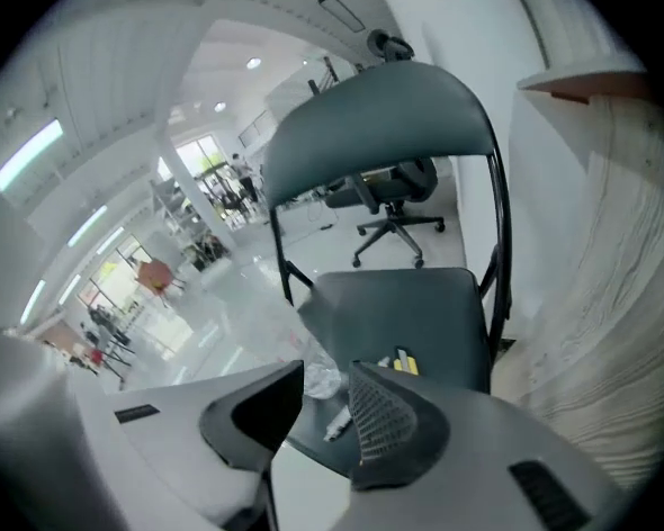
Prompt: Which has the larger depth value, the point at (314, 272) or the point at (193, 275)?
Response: the point at (193, 275)

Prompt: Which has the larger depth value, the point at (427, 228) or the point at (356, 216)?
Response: the point at (356, 216)

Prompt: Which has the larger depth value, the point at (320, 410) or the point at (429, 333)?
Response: the point at (429, 333)

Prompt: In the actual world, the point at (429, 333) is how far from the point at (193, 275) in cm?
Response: 393 cm

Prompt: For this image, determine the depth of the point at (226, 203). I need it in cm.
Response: 340 cm

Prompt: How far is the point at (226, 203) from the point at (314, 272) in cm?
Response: 346 cm

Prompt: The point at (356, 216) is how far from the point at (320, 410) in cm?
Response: 153 cm

